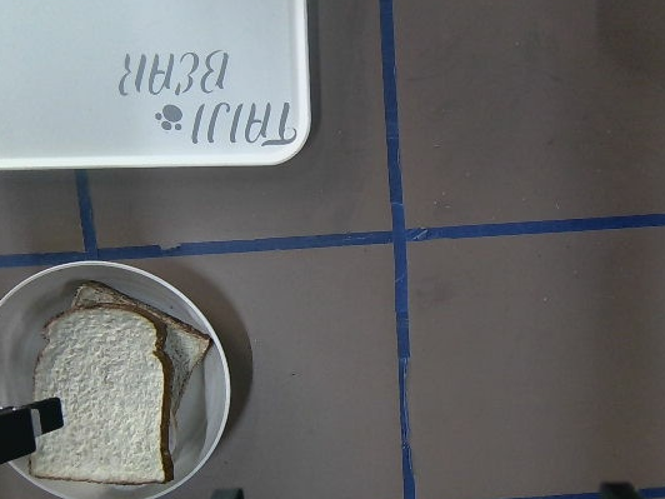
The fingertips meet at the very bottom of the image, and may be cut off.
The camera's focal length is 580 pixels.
(1) Looking at the image, is the plate @ (x=10, y=344) situated on the gripper's left or right? Return JSON.
Solution: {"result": "left"}
(2) How far forward is the plate @ (x=10, y=344), measured from the fingertips along where the gripper points in mm? Roughly is fine. Return JSON.
Solution: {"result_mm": 297}
